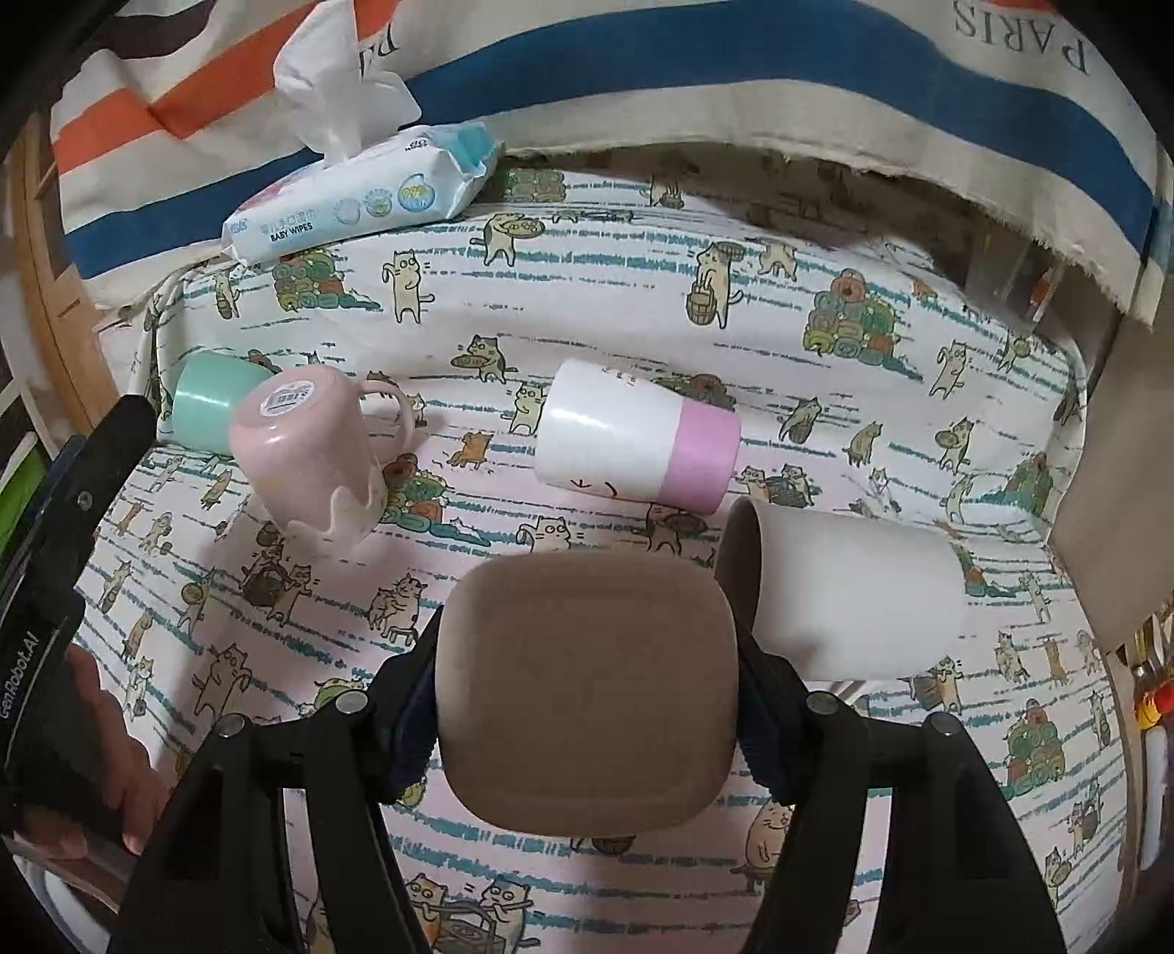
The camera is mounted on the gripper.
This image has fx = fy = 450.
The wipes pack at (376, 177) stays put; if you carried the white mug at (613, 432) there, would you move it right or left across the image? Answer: Left
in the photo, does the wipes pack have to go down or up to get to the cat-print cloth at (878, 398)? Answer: Down
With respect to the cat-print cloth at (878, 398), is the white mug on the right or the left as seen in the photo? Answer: Left
